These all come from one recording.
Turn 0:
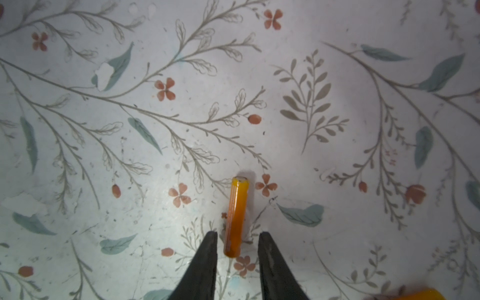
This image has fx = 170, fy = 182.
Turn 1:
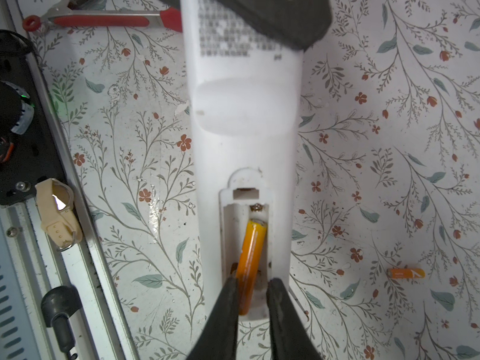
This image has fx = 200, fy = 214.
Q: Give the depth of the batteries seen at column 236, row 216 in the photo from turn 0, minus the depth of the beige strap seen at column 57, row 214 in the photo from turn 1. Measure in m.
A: -0.114 meters.
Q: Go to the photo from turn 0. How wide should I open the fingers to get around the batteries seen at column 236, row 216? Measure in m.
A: 0.011 meters.
